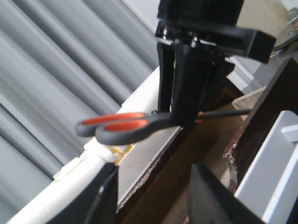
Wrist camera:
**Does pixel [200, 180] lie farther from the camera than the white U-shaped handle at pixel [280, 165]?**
No

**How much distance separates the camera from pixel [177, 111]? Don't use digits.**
Two hundred fifty millimetres

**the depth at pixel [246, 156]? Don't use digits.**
Two hundred twenty-nine millimetres

